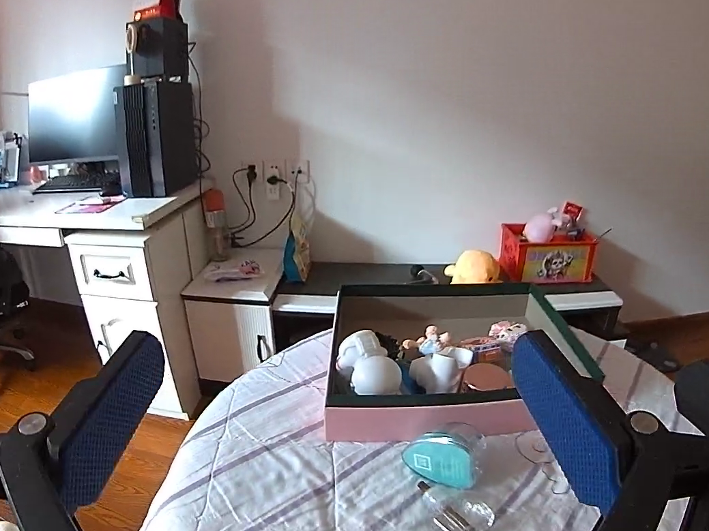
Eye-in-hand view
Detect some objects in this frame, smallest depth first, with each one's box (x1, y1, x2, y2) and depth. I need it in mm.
1. teal container: [402, 423, 486, 489], 285 mm
2. white figurine: [351, 355, 402, 395], 353 mm
3. white figurine: [409, 346, 474, 393], 363 mm
4. white figurine: [336, 329, 388, 384], 372 mm
5. pink and green box: [324, 284, 603, 442], 556 mm
6. black computer tower: [115, 79, 199, 197], 1160 mm
7. yellow plush toy: [444, 250, 500, 284], 1246 mm
8. red toy box: [499, 224, 598, 284], 1283 mm
9. computer monitor: [28, 64, 126, 164], 1369 mm
10. black keyboard: [33, 174, 120, 194], 1373 mm
11. clear glass bottle: [203, 189, 231, 262], 1434 mm

